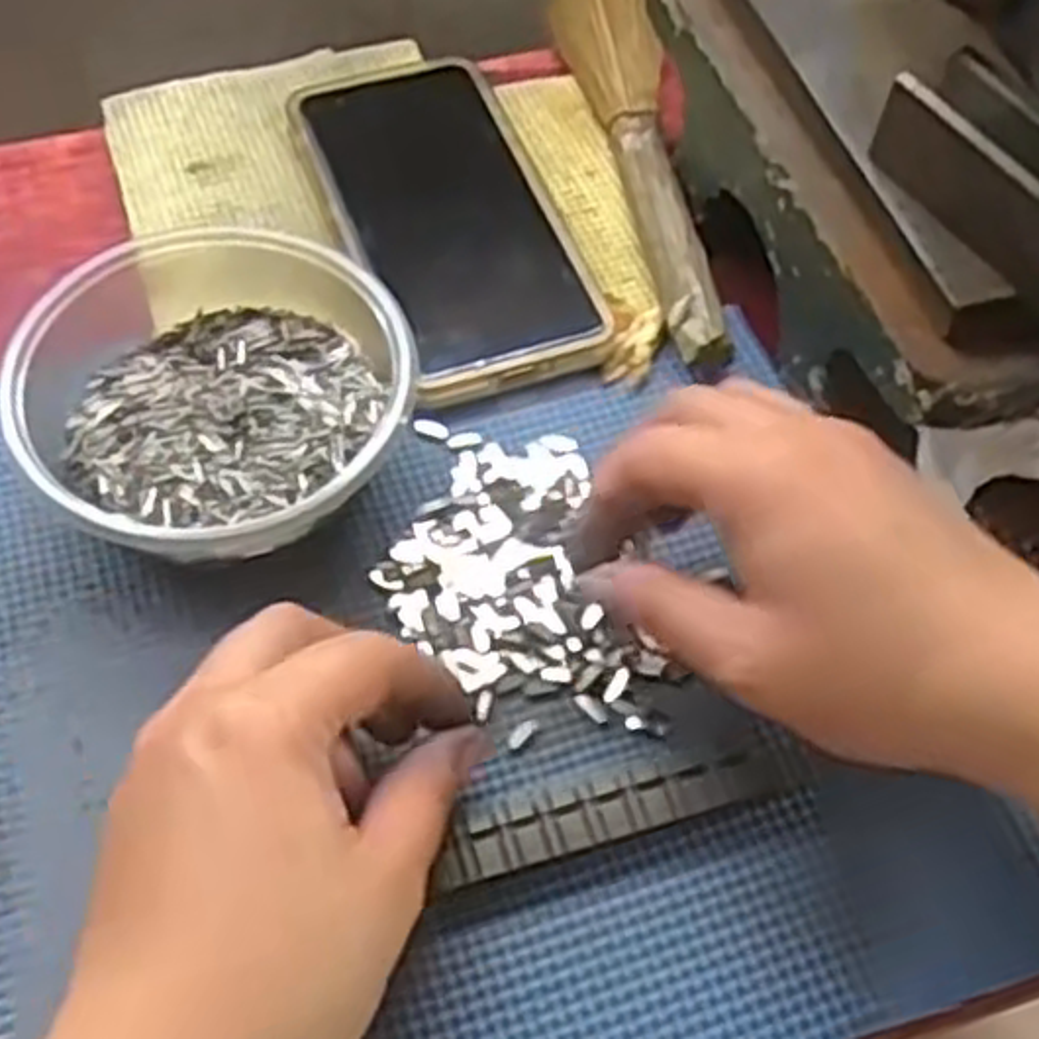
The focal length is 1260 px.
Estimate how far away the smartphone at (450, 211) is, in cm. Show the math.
Edges: (377, 72), (530, 385)
Actual span across the line of sight: about 12.3 cm
Span in pixels = sqrt((530 - 377)^2 + (385 - 72)^2) = 348 px
Distance from the camera = focal length * actual span / span in pixels = 1260 * 12.3 / 348 = 44.5 cm
